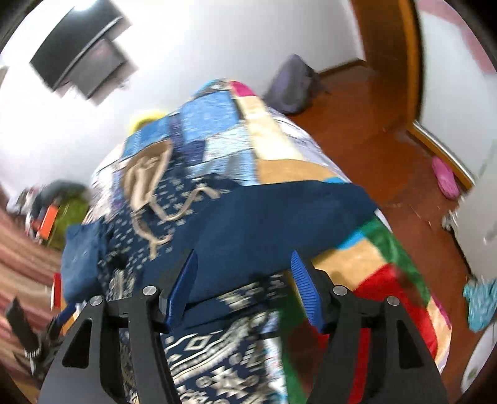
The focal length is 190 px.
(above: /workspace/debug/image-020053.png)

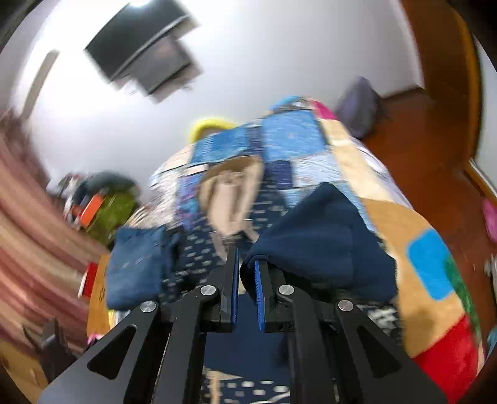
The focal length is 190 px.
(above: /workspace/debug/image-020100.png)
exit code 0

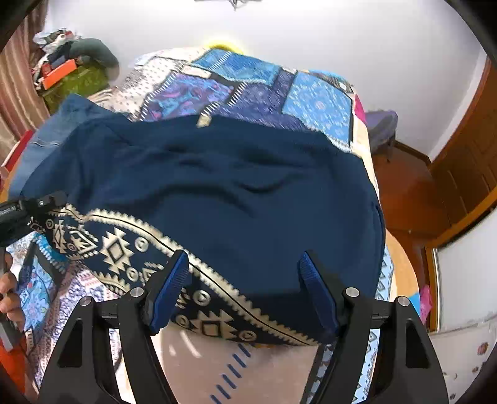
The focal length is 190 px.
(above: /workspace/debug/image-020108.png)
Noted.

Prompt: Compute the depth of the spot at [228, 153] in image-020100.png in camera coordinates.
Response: 681 millimeters

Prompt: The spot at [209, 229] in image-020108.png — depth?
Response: 147 millimeters

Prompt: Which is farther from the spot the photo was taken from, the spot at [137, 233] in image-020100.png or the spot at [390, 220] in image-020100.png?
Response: The spot at [137, 233] in image-020100.png

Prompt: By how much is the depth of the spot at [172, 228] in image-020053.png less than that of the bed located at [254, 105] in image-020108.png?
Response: 120 millimeters

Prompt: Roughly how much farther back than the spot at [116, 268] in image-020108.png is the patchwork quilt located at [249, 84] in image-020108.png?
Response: 293 millimeters

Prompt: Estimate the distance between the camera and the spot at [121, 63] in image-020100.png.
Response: 851 millimeters

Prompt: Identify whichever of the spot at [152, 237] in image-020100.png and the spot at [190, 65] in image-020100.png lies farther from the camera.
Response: The spot at [190, 65] in image-020100.png

